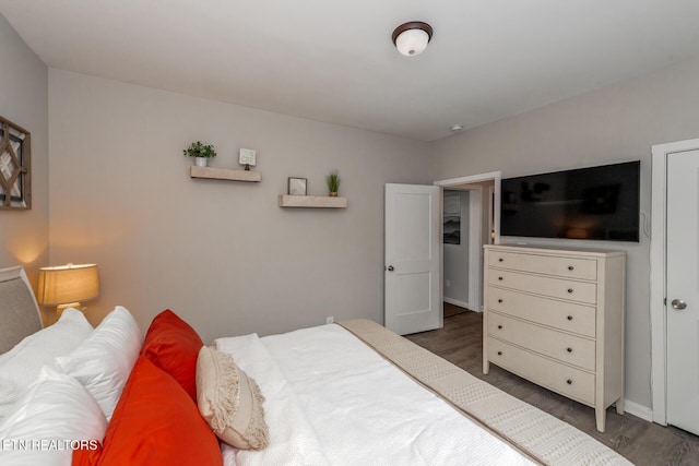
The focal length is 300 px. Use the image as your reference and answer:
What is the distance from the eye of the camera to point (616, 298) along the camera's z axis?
221 centimetres

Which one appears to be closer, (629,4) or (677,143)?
(629,4)

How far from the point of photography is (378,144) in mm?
3688

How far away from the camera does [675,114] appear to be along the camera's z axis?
2080mm

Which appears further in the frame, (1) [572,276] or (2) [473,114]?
(2) [473,114]

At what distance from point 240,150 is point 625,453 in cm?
368

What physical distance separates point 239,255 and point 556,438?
2626 mm

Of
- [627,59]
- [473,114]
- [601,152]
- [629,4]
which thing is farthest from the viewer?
[473,114]

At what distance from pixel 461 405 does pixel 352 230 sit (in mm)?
2378

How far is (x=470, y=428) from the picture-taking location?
1161 millimetres

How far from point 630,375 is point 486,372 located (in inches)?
41.6

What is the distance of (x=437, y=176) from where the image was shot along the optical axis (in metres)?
3.98

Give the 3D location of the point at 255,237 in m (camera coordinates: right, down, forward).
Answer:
(-0.95, 0.04, 2.96)

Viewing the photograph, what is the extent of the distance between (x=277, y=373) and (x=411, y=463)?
780 mm

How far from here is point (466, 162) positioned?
358 cm

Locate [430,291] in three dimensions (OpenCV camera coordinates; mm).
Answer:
(1084, 785, 3934)

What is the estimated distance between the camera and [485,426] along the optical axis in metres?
1.20

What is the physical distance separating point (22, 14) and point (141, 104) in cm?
85

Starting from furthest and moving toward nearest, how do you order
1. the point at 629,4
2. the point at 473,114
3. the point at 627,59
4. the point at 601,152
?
1. the point at 473,114
2. the point at 601,152
3. the point at 627,59
4. the point at 629,4

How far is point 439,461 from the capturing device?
1.01 meters

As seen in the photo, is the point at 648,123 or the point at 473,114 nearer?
the point at 648,123

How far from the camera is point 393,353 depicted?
1853mm

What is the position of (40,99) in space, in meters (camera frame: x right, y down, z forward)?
(-2.16, -0.93, 2.07)
